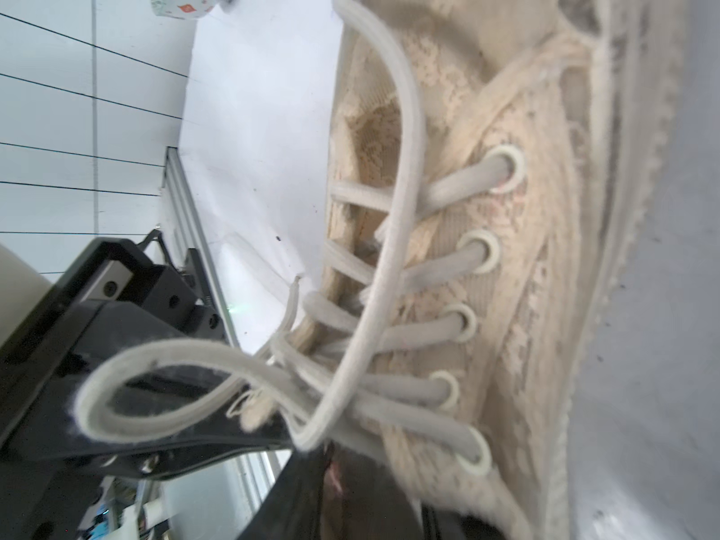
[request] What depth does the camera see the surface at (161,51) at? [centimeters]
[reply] About 41.3 centimeters.
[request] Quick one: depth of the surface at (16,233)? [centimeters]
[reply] About 46.7 centimeters.
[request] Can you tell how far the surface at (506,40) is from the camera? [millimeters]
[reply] About 61 millimeters.
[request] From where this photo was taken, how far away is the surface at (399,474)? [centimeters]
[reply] About 6.7 centimeters.
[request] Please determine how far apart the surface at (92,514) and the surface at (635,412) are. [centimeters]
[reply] About 19.1 centimeters.
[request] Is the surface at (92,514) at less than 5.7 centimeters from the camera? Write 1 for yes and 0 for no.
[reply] 0
